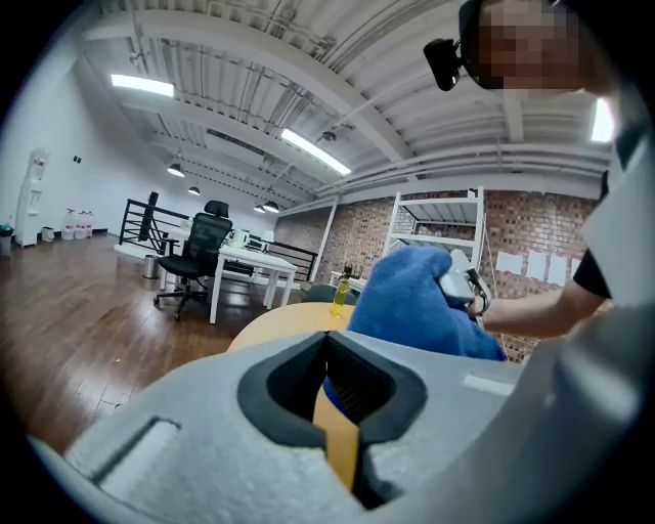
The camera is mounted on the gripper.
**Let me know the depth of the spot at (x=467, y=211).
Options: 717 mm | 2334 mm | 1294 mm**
1294 mm

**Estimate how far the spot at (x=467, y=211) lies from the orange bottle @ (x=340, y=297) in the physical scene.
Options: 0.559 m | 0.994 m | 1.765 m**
1.765 m

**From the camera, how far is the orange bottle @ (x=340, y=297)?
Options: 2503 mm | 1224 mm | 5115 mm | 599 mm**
599 mm

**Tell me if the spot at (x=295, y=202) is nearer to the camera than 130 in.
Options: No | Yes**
No

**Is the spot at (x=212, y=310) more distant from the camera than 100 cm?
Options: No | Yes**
Yes

